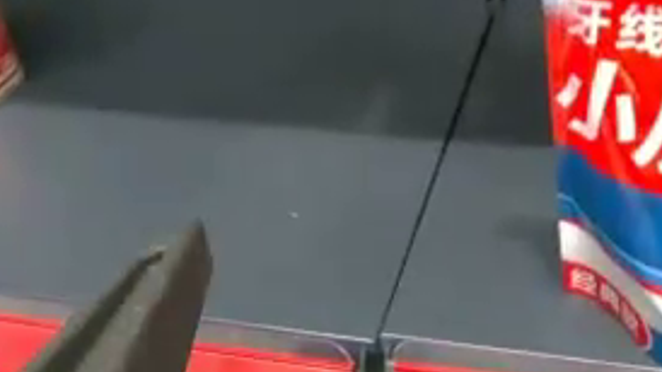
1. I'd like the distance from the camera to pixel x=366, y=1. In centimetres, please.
about 55.6 centimetres
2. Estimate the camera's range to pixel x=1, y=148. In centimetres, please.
about 45.6 centimetres
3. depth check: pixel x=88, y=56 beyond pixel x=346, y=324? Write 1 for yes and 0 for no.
1
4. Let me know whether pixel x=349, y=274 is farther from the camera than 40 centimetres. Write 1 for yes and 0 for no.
0
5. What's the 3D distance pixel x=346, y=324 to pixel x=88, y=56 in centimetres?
about 29.5 centimetres
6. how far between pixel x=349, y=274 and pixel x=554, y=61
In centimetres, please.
about 13.8 centimetres
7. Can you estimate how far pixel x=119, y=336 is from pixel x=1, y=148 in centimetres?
about 38.3 centimetres
